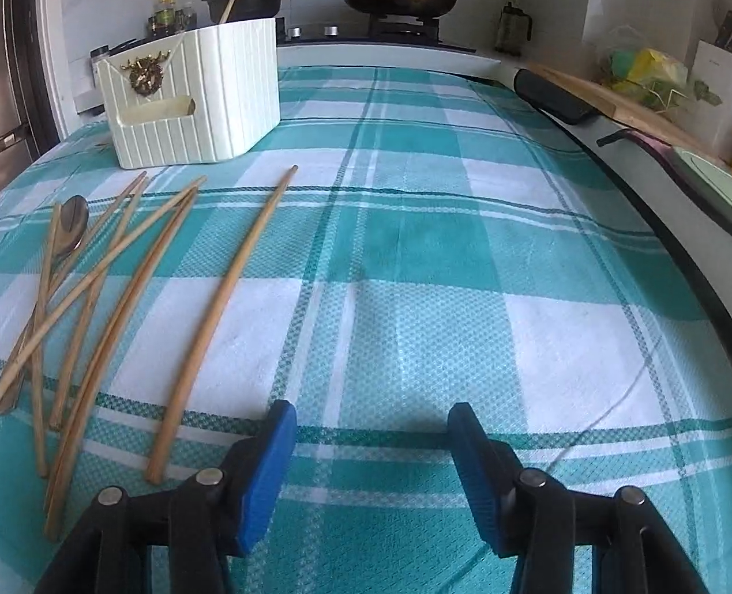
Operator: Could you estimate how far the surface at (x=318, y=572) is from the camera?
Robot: 8.4 cm
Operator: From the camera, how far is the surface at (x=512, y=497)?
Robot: 6.7 cm
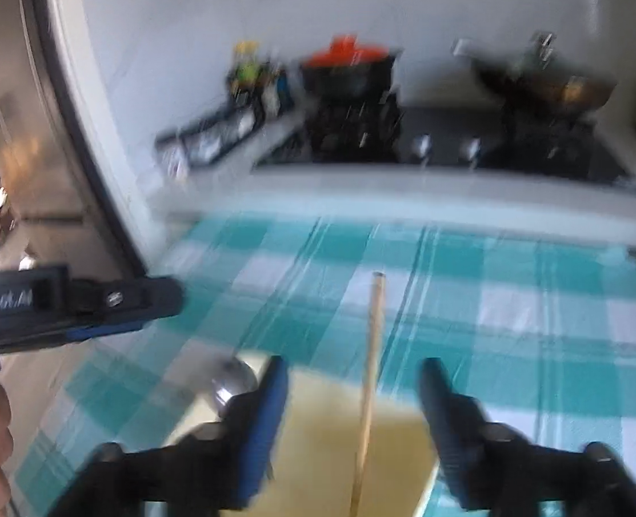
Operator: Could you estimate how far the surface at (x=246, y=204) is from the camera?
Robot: 63.4 cm
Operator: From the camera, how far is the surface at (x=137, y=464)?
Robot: 7.1 cm
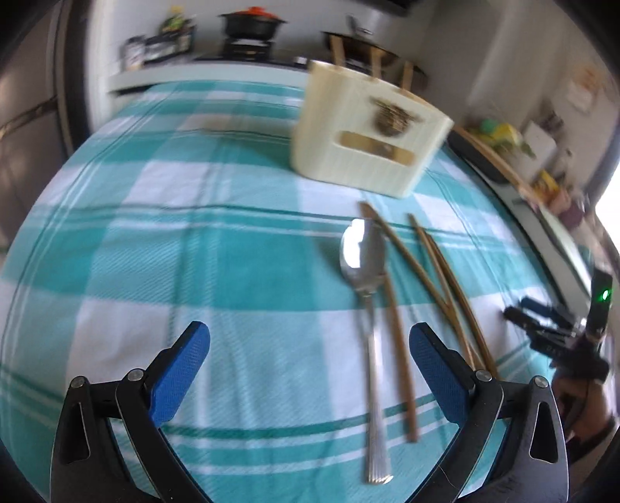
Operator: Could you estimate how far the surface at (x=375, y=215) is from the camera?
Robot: 24.5 cm
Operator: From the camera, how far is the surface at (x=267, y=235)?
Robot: 19.4 cm
